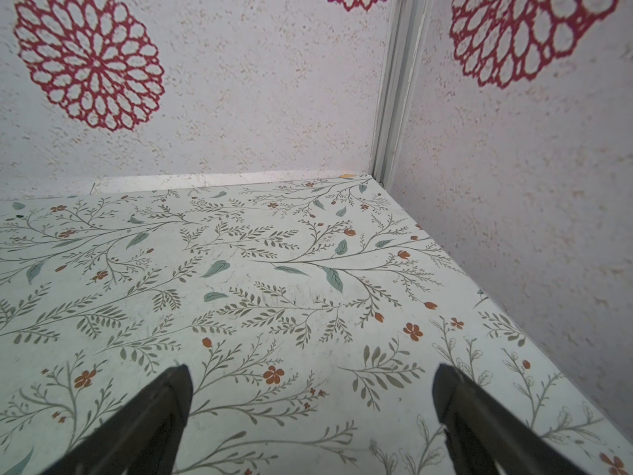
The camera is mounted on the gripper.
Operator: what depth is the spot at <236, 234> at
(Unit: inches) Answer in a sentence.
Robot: The range from the camera to the spot at <236, 234> is 13.9 inches.
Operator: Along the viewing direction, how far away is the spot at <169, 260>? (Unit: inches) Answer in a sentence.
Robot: Looking through the camera, the spot at <169, 260> is about 12.1 inches away.
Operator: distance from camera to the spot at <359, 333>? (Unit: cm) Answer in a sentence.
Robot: Seen from the camera, the spot at <359, 333> lies at a depth of 24.4 centimetres.
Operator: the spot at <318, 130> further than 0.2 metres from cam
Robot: yep
